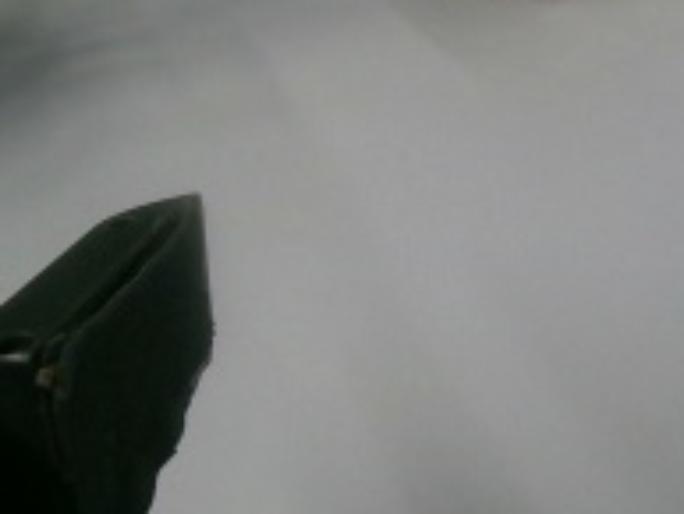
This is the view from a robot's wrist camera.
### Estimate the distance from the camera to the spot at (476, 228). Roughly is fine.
0.26 metres

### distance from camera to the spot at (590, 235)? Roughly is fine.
0.24 metres

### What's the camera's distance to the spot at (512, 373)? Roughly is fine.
0.21 metres

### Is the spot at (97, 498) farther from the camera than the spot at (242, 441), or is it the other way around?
The spot at (242, 441)

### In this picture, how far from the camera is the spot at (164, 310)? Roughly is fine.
0.08 metres

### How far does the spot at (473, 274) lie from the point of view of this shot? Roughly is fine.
0.24 metres

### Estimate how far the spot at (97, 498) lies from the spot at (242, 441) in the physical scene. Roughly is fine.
0.15 metres

